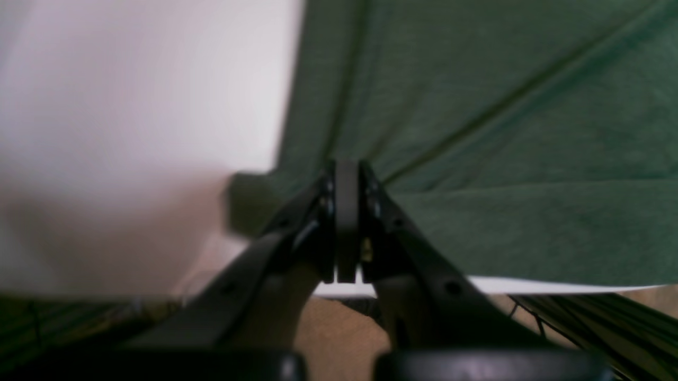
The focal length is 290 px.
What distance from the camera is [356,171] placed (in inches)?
4.31

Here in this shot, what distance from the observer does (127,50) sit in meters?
0.191

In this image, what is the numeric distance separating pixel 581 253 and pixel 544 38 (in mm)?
138

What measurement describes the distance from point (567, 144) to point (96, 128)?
30.9cm

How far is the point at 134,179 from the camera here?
192mm

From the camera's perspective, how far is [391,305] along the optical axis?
87 millimetres

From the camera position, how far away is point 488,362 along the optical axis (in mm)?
39

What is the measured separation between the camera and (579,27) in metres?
0.181

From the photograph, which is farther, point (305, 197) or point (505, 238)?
point (505, 238)

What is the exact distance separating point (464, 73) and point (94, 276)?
28.0cm

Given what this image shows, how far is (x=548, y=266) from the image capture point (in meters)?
0.182

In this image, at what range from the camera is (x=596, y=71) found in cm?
17.9

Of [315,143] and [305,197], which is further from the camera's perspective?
[315,143]

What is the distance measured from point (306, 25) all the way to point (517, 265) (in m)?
0.205

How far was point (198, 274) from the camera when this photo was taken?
19.2cm

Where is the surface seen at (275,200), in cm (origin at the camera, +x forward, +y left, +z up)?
(18.9, 4.5, -0.5)

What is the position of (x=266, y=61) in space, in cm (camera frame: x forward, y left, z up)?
(18.7, 5.1, 8.6)

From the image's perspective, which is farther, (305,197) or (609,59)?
(609,59)

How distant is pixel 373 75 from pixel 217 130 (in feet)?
0.352

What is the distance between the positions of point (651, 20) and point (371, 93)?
18.9 centimetres

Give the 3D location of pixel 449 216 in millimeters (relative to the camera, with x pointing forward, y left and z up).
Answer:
(182, -66, -14)
